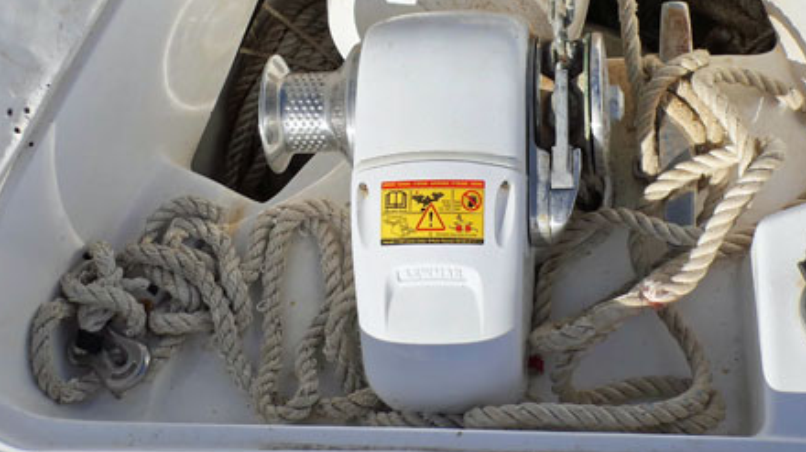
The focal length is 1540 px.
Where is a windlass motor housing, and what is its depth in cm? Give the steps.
Position in the image: (429, 196)
Endpoints: (403, 17), (458, 408)
Size in the image = √((458 - 403)² + (408 - 17)²) = 395 px
Real size ≈ 33.8 cm
Depth = focal length × real size / size in the image = 1540 × 33.8 / 395 = 131.8 cm
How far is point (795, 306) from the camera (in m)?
1.295
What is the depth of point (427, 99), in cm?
133.0
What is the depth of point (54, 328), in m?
1.412
